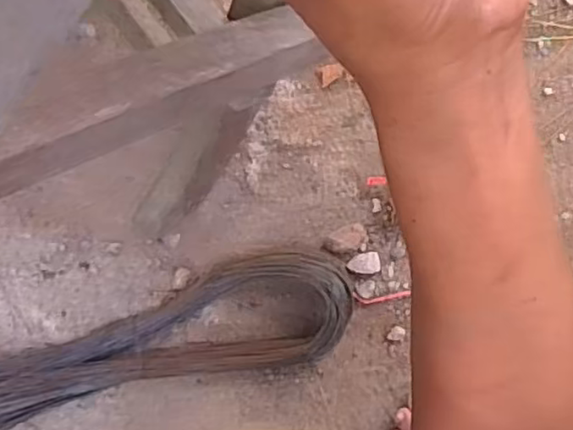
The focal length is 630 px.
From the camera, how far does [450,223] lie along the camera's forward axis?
0.725 ft

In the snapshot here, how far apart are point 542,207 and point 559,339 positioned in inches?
2.60

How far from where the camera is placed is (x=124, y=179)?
68.9 centimetres

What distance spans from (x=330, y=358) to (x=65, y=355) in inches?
10.55

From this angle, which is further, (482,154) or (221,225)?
(221,225)

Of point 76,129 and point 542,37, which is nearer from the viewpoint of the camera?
point 76,129

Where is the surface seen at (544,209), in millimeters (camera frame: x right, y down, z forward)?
(99, -2, 228)

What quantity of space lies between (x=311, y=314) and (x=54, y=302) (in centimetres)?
27.5

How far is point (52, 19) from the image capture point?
7.17 inches

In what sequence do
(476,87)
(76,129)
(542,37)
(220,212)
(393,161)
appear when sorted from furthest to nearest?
(220,212), (542,37), (76,129), (393,161), (476,87)

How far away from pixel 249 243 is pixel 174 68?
1.085ft

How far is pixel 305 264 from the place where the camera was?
609 millimetres

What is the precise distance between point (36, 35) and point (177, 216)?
0.469m

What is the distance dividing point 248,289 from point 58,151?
1.168 ft

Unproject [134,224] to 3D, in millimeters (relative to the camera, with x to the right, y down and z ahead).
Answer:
(-152, 10, 677)

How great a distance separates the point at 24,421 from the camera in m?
0.703

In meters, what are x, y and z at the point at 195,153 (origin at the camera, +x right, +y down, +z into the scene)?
(-0.075, -0.053, 0.560)

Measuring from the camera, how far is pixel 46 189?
2.355ft

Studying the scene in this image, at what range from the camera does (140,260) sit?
687 millimetres

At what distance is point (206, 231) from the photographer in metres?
0.670

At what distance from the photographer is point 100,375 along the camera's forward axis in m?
0.666

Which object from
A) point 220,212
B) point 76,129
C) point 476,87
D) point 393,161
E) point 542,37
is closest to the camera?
point 476,87

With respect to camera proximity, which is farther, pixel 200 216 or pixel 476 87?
pixel 200 216
